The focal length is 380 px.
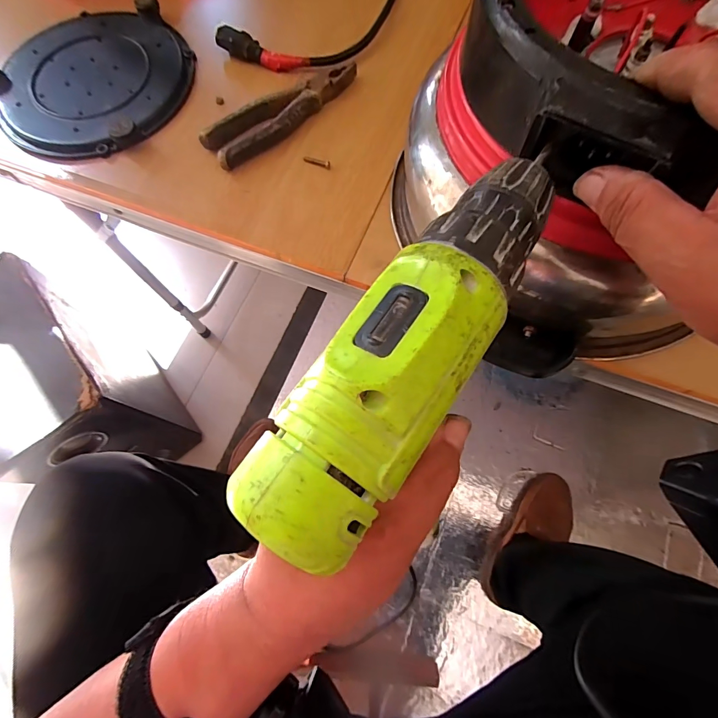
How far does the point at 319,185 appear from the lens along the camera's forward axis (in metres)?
0.348

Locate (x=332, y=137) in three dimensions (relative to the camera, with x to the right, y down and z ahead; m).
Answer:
(-0.025, -0.209, 0.362)

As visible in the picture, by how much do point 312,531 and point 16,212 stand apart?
122.3 centimetres

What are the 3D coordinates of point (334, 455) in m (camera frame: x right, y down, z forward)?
(-0.007, 0.029, 0.111)

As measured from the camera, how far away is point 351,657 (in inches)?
26.11

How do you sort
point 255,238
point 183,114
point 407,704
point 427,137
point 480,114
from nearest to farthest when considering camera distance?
point 480,114 → point 427,137 → point 255,238 → point 183,114 → point 407,704

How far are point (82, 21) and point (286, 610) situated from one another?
58.8 cm

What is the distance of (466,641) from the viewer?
661 millimetres

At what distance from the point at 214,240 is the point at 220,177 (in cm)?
6.1

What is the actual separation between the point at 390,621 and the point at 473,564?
18.6cm

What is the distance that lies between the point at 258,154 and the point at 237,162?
0.070 ft

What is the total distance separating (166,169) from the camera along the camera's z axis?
35.8 cm

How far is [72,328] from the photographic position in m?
0.559

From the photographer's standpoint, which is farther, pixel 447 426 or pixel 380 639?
pixel 380 639

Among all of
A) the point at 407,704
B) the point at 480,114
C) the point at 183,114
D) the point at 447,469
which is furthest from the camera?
the point at 407,704

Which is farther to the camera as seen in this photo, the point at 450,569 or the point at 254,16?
the point at 450,569

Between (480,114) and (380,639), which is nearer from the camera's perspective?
(480,114)

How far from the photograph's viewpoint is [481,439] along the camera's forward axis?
78.7 cm

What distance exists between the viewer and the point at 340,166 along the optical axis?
13.89 inches

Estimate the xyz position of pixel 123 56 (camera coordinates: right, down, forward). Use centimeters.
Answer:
(-24.4, -31.2, 39.4)

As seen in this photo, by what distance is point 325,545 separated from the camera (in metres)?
0.107

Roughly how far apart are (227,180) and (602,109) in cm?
29.6

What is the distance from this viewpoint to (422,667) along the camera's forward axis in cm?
64.1
